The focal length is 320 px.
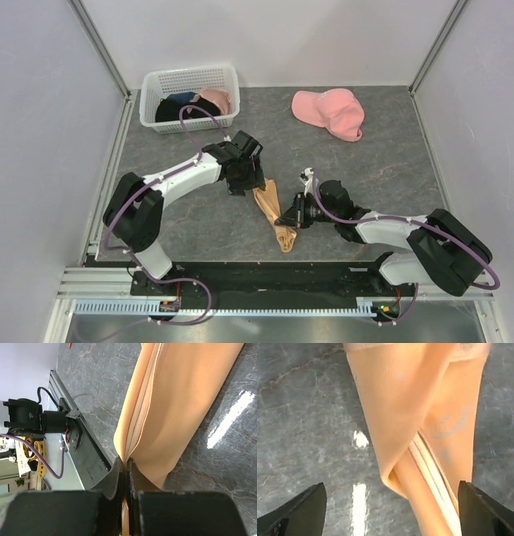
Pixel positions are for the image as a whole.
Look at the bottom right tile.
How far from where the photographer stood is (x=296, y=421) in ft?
0.60

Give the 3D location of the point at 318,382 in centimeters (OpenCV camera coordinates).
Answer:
(-3.6, -3.1, 17.6)

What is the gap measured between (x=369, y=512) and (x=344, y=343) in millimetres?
134

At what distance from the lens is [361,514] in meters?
0.24

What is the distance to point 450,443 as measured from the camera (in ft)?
0.59

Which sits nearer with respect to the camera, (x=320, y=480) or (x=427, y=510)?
(x=427, y=510)

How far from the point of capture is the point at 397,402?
0.15 m

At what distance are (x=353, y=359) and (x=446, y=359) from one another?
0.04 metres

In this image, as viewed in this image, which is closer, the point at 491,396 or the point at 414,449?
the point at 414,449

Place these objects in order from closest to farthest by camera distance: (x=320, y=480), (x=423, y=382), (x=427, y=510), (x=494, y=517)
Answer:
(x=494, y=517) < (x=423, y=382) < (x=427, y=510) < (x=320, y=480)

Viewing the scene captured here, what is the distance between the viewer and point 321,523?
5.49 inches

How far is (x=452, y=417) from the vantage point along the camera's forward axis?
0.18 m

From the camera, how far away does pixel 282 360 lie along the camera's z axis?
165mm

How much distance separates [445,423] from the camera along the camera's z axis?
17.7 centimetres

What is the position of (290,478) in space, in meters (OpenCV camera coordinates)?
(-0.060, 0.025, 0.203)

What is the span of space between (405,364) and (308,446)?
8.2 cm

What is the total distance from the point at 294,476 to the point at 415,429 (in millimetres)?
91

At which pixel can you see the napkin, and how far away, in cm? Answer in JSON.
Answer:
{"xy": [414, 394], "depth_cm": 15.2}
